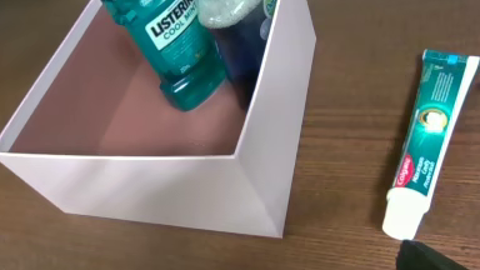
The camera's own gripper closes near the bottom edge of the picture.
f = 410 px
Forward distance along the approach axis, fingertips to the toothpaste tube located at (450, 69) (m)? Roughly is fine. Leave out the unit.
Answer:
0.19
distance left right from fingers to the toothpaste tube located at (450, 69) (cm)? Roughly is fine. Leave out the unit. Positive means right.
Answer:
18
